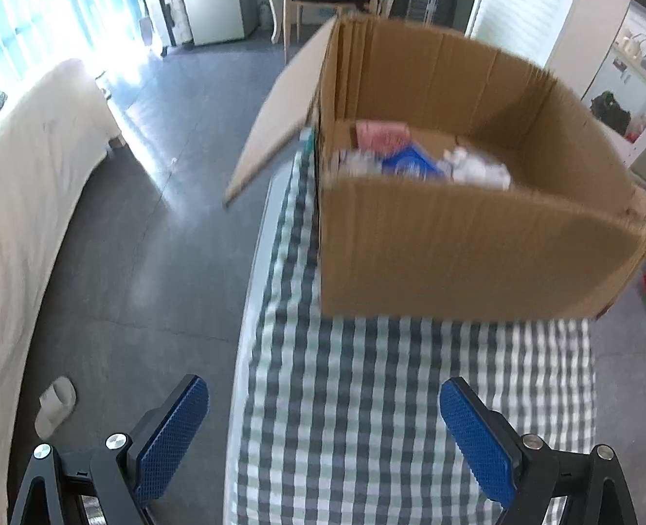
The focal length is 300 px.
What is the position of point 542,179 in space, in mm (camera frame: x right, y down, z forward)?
(291, -120, 311)

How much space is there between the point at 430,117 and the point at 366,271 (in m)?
0.30

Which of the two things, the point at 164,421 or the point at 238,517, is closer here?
the point at 164,421

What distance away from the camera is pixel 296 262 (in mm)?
283

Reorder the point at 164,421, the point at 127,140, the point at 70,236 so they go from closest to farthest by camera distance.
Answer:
the point at 164,421 < the point at 70,236 < the point at 127,140

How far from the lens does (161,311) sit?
792 millimetres

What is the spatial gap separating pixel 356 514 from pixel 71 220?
55.43 inches

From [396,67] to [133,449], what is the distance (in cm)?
40.2

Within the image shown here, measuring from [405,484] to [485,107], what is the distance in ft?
1.48

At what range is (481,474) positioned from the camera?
63 mm

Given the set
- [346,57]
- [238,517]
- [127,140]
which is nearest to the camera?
[238,517]

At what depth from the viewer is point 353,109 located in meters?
0.36

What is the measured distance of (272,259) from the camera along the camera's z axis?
290mm

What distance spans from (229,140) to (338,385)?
114.3cm

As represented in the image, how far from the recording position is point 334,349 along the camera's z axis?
0.804ft

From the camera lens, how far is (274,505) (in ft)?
0.60

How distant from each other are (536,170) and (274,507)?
0.49 metres

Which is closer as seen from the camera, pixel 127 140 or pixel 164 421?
pixel 164 421

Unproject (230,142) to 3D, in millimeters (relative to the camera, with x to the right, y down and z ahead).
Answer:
(-371, -495, 1114)

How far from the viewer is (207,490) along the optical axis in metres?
0.58

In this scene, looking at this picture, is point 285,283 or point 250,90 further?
point 250,90

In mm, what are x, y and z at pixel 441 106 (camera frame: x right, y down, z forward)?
(156, -213, 341)

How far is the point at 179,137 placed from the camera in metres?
1.15
